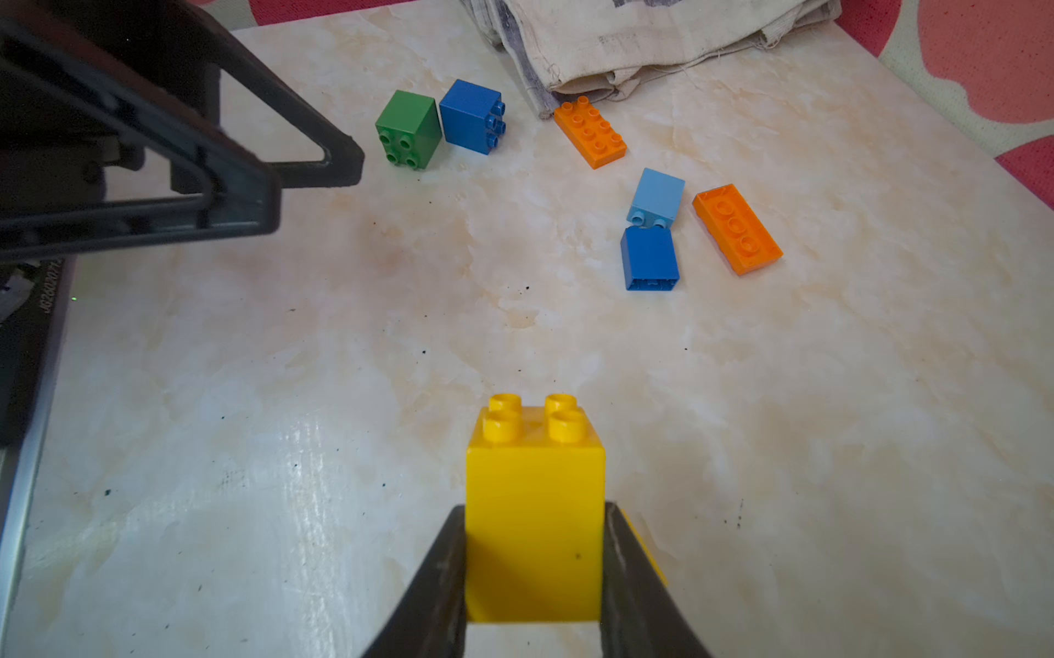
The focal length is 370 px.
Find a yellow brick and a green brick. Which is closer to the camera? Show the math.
Yellow brick: pixel (536, 451), depth ≈ 7.4 cm
Green brick: pixel (408, 124), depth ≈ 26.9 cm
Compare the depths: 7.4 < 26.9
Answer: yellow brick
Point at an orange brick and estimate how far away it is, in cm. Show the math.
Pixel: (748, 245)
Opposite edges: (712, 189), (761, 266)
Span in pixels = √((761 − 712)² + (266 − 189)²) = 91 px
Actual span ≈ 6.8 cm
Distance = focal length × actual span / span in pixels = 370 × 6.8 / 91 = 27.6 cm
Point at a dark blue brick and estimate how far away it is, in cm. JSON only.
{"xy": [470, 106], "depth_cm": 27.9}
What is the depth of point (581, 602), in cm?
7.4
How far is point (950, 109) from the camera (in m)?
0.37
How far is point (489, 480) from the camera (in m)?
0.07
